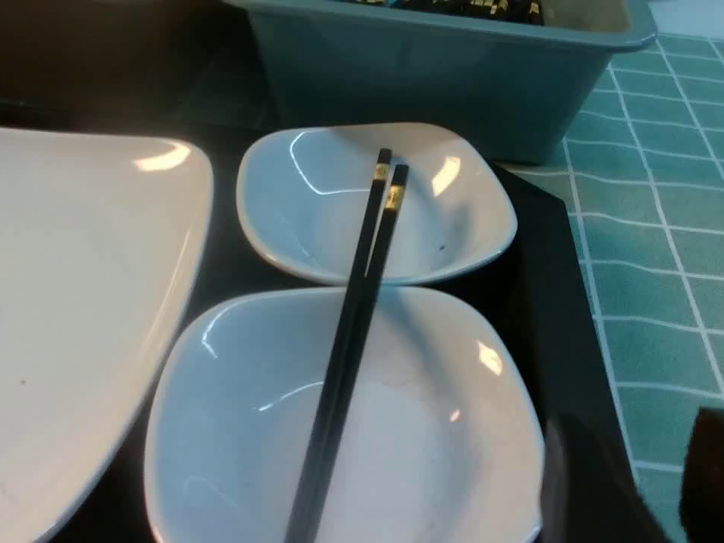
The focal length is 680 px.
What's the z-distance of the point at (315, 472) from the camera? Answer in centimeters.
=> 23.9
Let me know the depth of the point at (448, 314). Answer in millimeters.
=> 261
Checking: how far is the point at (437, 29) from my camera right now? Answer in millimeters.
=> 329
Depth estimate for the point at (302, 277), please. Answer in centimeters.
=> 28.0
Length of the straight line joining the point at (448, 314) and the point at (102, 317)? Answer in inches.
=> 5.7
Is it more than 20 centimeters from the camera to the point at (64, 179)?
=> Yes.
